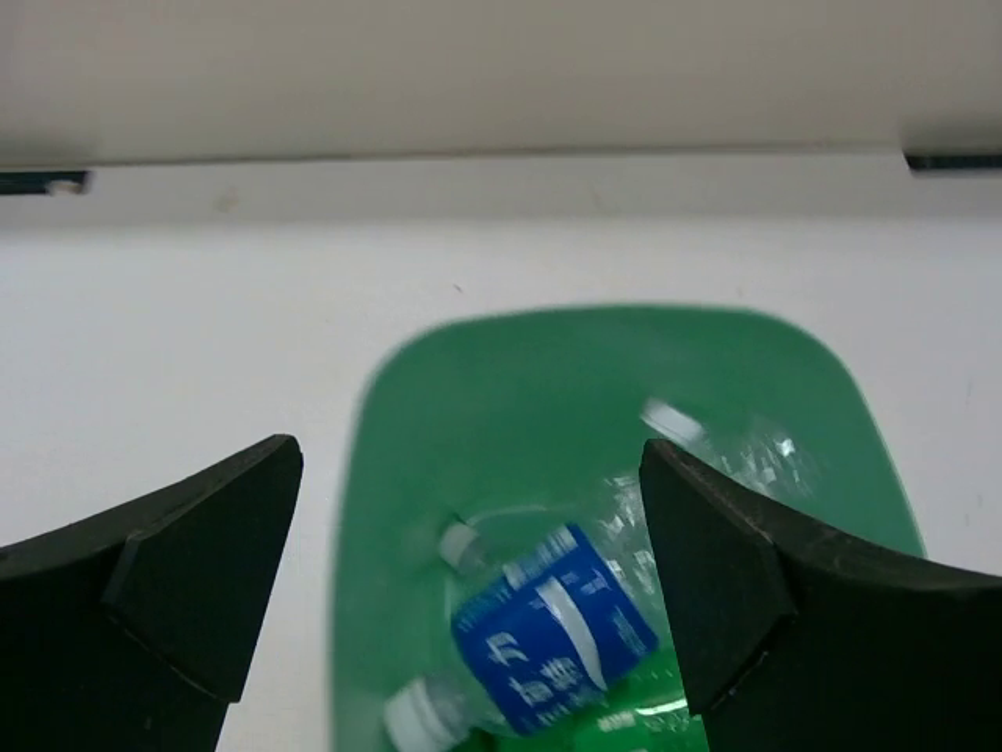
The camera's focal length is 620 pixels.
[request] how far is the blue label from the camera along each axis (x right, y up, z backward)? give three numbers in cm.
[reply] (2.4, -9.8, -23.8)
